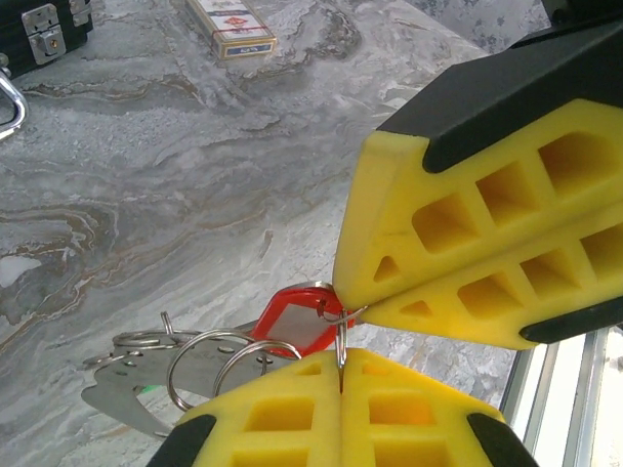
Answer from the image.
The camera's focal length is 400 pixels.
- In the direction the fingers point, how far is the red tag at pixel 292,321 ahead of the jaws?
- The red tag at pixel 292,321 is 1.3 cm ahead.
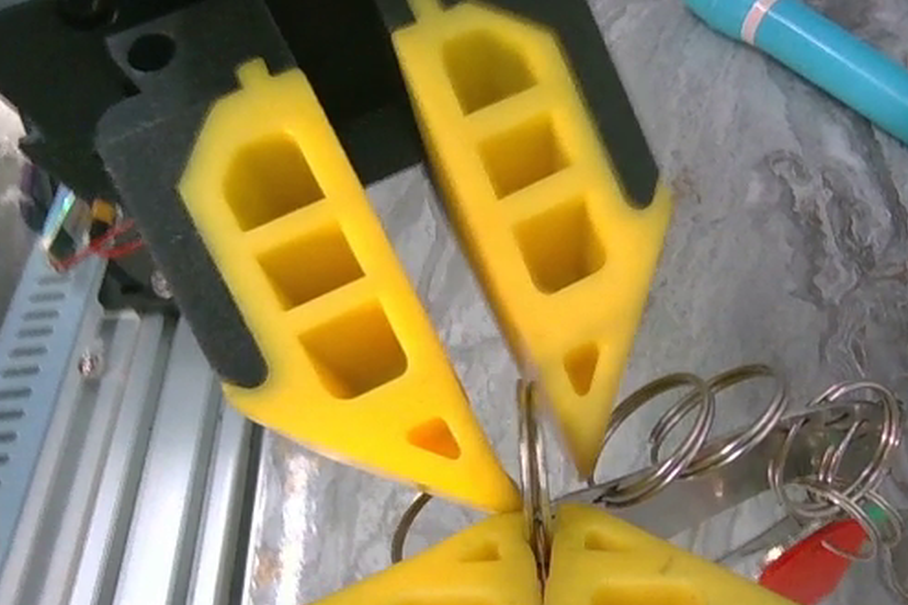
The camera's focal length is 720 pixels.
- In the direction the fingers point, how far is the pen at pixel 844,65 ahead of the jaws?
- The pen at pixel 844,65 is 35.0 cm ahead.
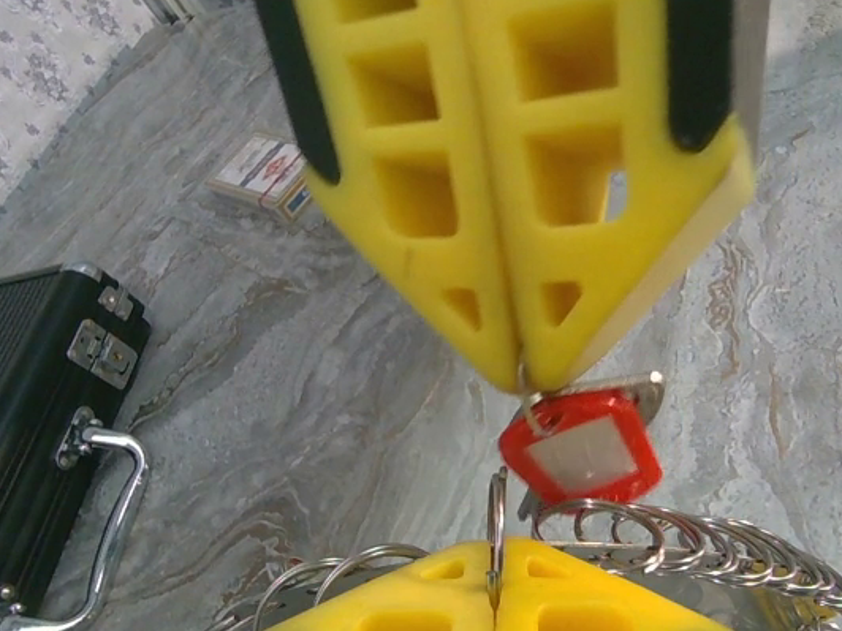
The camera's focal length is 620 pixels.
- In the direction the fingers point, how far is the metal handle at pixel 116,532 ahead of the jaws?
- The metal handle at pixel 116,532 is 17.0 cm ahead.
